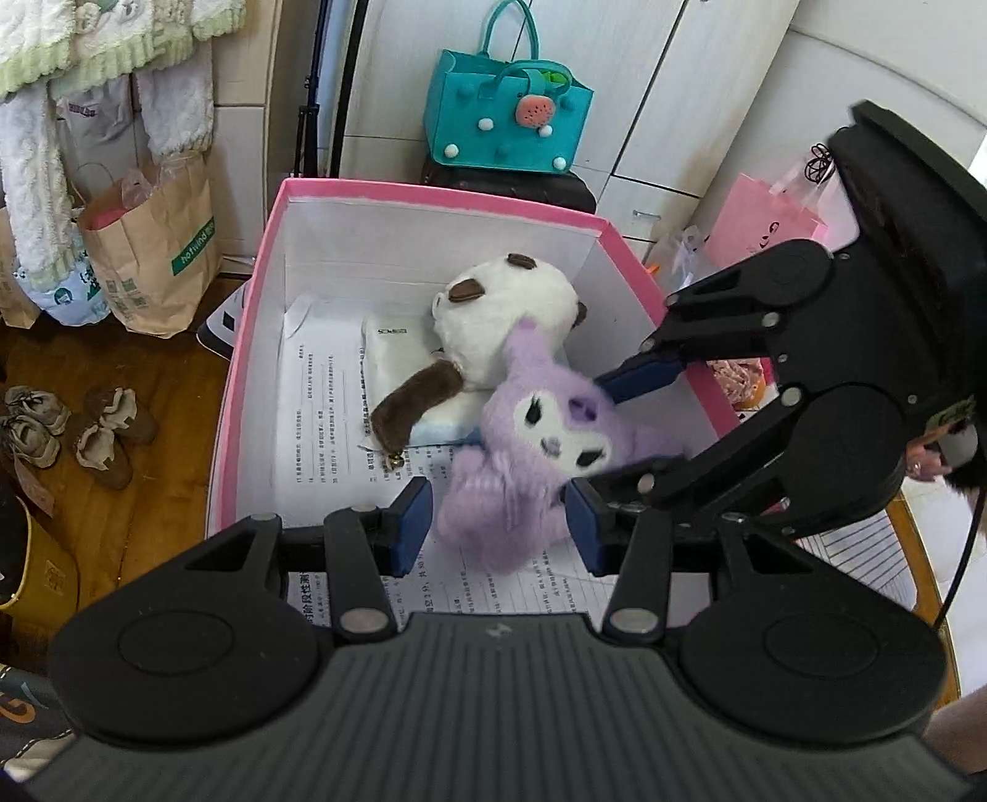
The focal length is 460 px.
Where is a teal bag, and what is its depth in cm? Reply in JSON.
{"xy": [498, 115], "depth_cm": 75.0}
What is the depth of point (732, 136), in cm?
106.2
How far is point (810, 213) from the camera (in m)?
0.830
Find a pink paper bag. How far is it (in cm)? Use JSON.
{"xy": [759, 218], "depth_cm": 95.4}
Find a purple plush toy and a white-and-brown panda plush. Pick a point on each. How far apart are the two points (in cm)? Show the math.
Purple plush toy: at (549, 427), depth ≈ 20.2 cm
White-and-brown panda plush: at (478, 310), depth ≈ 24.4 cm
Offset across the image ≈ 6.7 cm
Depth offset = 24.4 − 20.2 = 4.2 cm
Distance = √(offset across the image² + depth offset²) = √(6.7² + 4.2²) = 7.9 cm
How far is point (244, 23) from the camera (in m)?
0.594
